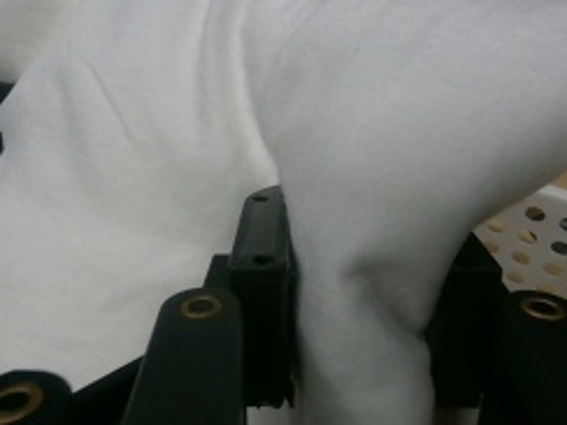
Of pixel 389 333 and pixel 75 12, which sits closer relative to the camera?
pixel 389 333

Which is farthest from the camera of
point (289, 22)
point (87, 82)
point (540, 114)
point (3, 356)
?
point (87, 82)

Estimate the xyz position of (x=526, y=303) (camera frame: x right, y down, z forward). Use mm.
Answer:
(34, 13, 70)

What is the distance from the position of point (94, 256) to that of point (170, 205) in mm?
21

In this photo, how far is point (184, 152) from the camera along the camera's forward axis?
107 millimetres

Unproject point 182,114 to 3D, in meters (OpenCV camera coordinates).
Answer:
(-0.021, -0.021, 0.107)

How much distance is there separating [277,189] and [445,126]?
3.8 centimetres

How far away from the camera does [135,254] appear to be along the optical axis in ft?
0.36

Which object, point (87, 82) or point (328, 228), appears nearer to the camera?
point (328, 228)

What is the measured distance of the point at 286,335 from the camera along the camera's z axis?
0.08 meters

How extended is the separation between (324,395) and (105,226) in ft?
0.22

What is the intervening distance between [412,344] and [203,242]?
52 millimetres

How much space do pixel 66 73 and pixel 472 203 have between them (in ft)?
0.41

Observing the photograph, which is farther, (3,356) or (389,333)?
(3,356)

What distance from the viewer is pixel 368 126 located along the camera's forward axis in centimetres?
7.2

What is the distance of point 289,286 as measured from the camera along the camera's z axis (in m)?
0.08

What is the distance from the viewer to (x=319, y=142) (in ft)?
0.26

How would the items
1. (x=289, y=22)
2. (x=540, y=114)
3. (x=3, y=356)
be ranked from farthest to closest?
1. (x=3, y=356)
2. (x=289, y=22)
3. (x=540, y=114)

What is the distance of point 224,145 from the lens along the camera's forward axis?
0.334ft

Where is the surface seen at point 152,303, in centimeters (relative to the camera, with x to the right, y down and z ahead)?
(-2.7, 1.8, 10.4)

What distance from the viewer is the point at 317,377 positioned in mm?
76

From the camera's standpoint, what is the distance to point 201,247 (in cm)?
11.1

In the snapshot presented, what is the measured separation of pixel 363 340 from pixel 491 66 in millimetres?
42
